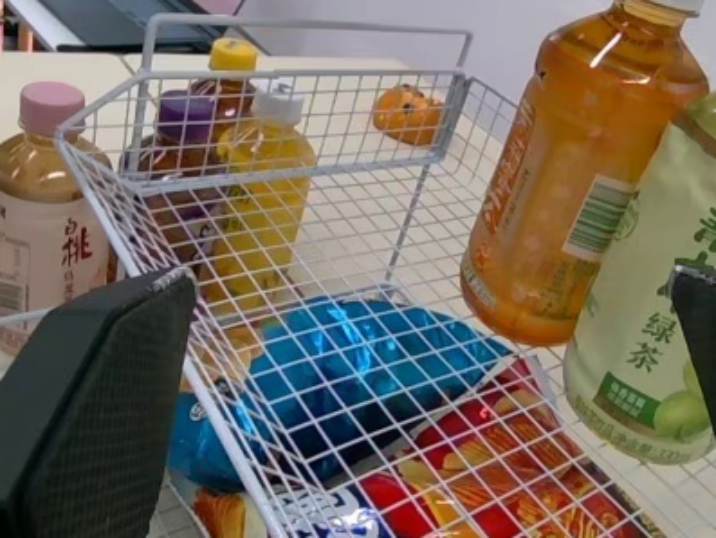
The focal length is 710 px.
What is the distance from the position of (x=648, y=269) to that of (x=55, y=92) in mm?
282

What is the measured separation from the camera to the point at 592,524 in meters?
0.297

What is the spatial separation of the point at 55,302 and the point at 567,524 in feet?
0.915

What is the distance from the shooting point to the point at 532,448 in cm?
32.1

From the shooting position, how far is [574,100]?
0.729ft

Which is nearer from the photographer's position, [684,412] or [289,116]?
[684,412]

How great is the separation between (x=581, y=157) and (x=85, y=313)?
18.9cm

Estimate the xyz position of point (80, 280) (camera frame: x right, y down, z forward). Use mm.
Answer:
(-150, 6, 387)

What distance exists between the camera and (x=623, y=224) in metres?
0.229

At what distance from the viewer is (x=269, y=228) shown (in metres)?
0.423

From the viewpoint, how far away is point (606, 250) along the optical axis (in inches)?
9.51

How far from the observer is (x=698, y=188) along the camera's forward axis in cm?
19.4

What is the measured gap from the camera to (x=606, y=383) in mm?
234

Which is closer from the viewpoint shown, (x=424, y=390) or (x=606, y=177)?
(x=606, y=177)

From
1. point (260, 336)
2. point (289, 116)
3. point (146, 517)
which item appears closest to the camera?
point (146, 517)

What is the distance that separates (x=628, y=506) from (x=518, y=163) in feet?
0.539

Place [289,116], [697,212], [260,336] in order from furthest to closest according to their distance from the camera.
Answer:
1. [289,116]
2. [260,336]
3. [697,212]

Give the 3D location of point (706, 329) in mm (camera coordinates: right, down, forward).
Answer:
(47, 8, 94)

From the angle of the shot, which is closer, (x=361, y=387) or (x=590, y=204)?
(x=590, y=204)

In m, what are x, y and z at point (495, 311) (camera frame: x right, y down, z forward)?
(0.054, 0.017, 0.279)

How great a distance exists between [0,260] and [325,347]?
0.179 metres

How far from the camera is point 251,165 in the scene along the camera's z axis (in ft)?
1.336

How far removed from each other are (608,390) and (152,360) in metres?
0.185
